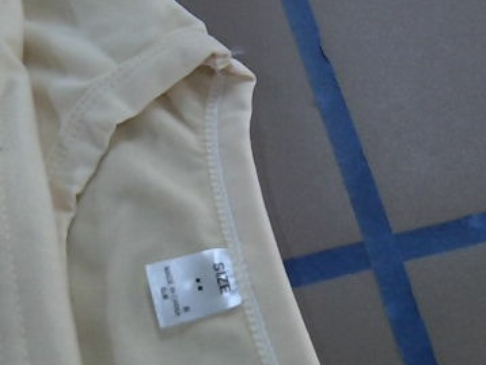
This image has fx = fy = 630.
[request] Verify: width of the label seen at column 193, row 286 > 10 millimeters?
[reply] Yep
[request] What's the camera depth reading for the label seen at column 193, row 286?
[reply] 190 millimeters
